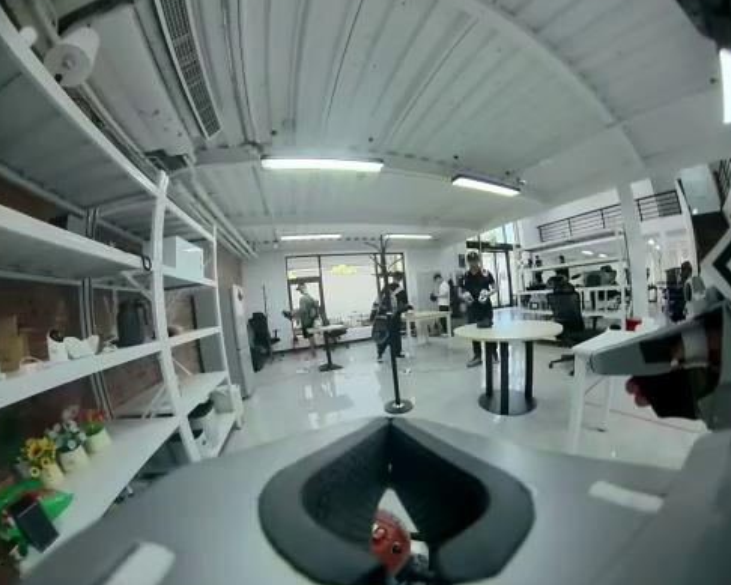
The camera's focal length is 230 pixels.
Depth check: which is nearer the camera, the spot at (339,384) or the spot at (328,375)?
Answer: spot at (339,384)
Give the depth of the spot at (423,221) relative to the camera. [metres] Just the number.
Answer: 4.62
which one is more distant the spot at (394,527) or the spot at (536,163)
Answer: spot at (536,163)
